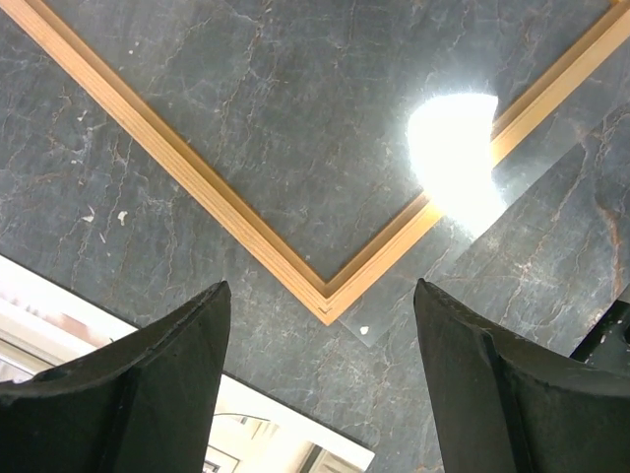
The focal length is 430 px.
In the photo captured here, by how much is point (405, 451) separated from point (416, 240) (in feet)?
0.588

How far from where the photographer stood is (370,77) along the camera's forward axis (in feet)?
1.015

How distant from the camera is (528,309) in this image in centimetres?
33.2

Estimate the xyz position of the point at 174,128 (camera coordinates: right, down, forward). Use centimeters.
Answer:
(-10.2, -7.9, 31.4)

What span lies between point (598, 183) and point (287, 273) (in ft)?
0.812

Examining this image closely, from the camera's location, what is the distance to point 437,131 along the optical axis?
314 millimetres

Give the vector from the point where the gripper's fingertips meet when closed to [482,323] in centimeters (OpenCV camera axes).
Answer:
(3.9, 0.3, -4.6)

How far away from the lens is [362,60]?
30.8cm

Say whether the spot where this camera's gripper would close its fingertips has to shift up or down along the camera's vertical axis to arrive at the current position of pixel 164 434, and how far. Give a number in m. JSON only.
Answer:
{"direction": "down", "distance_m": 0.022}

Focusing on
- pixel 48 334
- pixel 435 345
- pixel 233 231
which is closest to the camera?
pixel 435 345

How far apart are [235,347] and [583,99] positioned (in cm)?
32.5

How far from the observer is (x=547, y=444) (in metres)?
0.060

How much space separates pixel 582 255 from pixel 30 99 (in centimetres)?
43.1

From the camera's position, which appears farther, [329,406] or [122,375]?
[329,406]

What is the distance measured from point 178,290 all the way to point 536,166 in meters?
0.289

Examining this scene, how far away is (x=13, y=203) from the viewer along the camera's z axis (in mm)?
321

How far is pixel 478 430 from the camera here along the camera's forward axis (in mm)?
88

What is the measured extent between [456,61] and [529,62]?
5.5 cm

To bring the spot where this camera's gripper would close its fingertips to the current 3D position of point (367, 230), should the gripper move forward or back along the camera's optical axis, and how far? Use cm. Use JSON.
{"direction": "forward", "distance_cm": 17.4}

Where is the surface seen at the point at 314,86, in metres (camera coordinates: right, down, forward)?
(0.000, -0.109, 0.310)

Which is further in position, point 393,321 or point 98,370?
point 393,321

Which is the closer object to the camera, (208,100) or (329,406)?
(208,100)

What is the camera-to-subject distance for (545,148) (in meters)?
0.316

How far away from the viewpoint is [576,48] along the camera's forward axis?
301 millimetres

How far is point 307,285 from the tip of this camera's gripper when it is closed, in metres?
0.160

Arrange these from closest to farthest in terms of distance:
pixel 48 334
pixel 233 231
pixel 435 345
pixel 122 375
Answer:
pixel 122 375 → pixel 435 345 → pixel 233 231 → pixel 48 334

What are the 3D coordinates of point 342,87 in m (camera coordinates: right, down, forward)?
(0.020, -0.109, 0.310)
